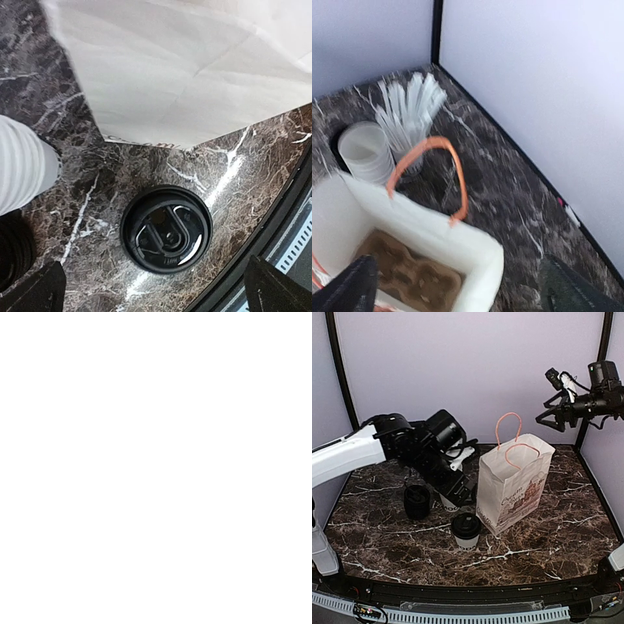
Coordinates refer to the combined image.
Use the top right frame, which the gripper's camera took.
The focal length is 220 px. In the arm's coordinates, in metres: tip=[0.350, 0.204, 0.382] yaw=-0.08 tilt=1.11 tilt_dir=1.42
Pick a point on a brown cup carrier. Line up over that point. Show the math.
Brown cup carrier: at (418, 278)
Where the gripper would land: (434, 295)
Error right in the picture ≈ -0.033 m
Error up in the picture ≈ 0.031 m
Picture right, in the arm's axes = (cos(yaw), sin(yaw)) = (cos(-0.08), sin(-0.08)) = (0.997, -0.080)
Picture up, in the arm's axes = (-sin(yaw), cos(yaw)) = (0.080, 0.997)
Move = error right * picture right + error up * picture up = -0.033 * (0.997, -0.080) + 0.031 * (0.080, 0.997) = (-0.030, 0.034) m
New position = tip + move = (0.350, 0.204) + (-0.030, 0.034) = (0.320, 0.238) m
Length of the move = sqrt((-0.030)^2 + 0.034^2) = 0.045 m
Lined up before the move (within 0.02 m)? 0.045 >= 0.02, so no
